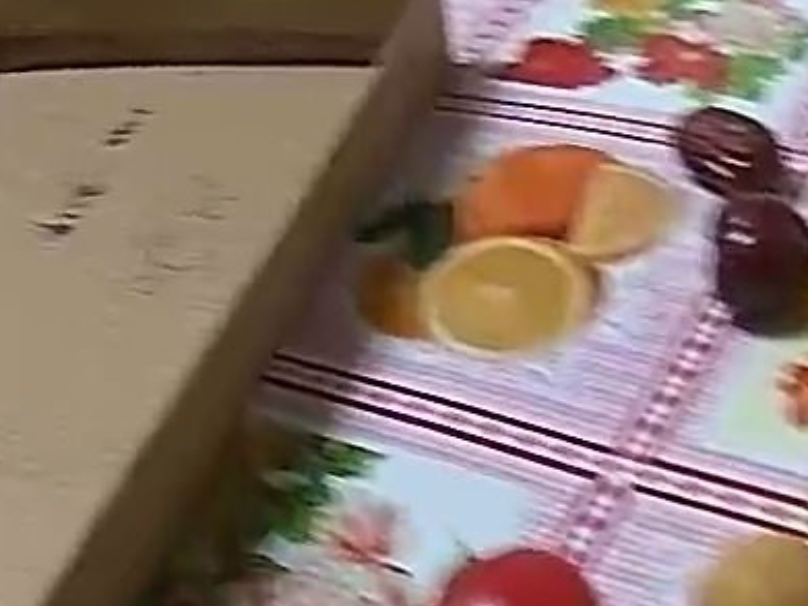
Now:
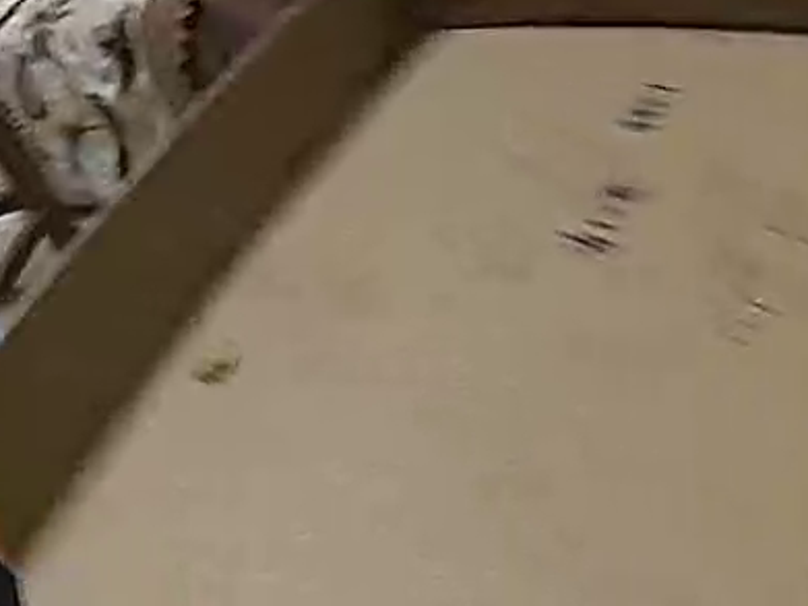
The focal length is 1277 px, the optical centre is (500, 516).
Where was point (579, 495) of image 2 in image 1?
[36, 369]
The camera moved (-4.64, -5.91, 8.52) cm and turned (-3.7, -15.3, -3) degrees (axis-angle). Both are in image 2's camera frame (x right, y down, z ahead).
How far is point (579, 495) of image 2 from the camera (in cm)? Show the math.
Match in image 1: (36, 369)
Lens distortion: too large to triangulate
Depth ~ 24.7 cm
